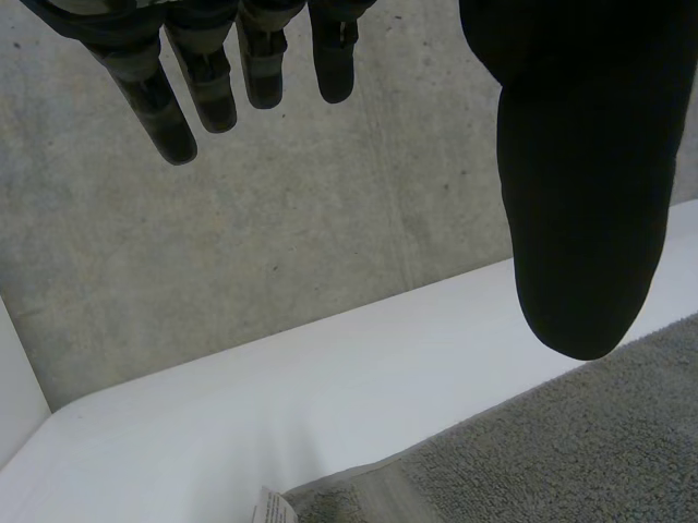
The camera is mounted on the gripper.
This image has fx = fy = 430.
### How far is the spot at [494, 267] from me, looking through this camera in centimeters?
73.8cm

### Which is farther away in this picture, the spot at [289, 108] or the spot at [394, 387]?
the spot at [289, 108]

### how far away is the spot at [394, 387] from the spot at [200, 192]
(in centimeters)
38.7cm

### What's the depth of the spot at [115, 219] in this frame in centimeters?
59.4cm

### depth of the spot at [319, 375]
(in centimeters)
52.9cm

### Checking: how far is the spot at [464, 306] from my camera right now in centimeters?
61.4cm

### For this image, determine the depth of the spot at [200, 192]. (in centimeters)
61.8cm

